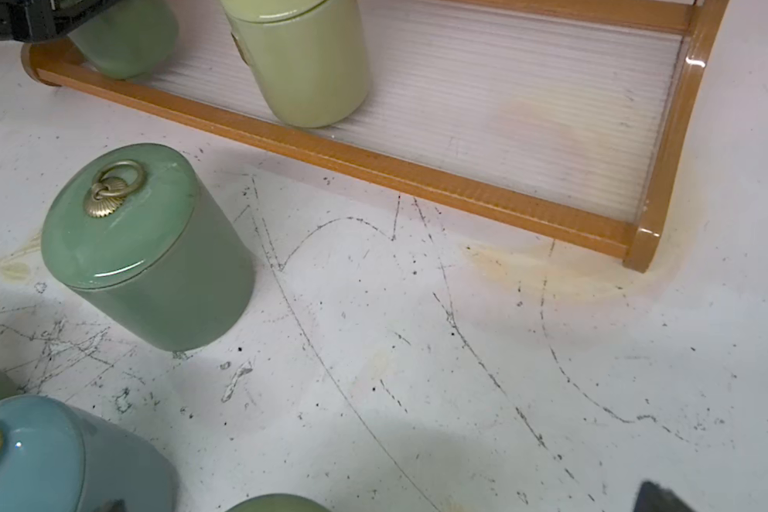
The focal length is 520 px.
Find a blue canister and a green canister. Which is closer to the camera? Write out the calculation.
Blue canister: at (33, 462), depth ≈ 19.6 cm
Green canister: at (291, 8), depth ≈ 28.5 cm
Compare the depths: 19.6 < 28.5
Closer: blue canister
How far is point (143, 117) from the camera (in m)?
0.42
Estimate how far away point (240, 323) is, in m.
0.31
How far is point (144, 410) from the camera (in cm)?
29.3
